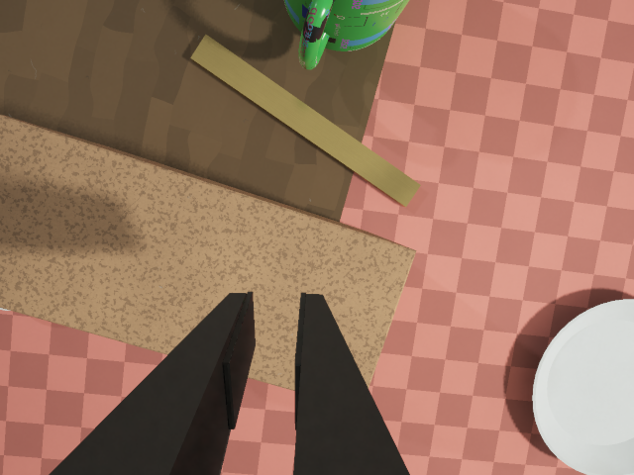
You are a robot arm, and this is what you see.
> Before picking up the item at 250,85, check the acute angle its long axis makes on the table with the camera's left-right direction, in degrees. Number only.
34
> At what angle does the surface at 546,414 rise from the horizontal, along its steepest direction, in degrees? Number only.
33
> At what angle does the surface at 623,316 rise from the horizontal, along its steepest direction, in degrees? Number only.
30
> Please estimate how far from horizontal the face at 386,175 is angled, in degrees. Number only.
0
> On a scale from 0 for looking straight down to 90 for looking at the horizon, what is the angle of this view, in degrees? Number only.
6
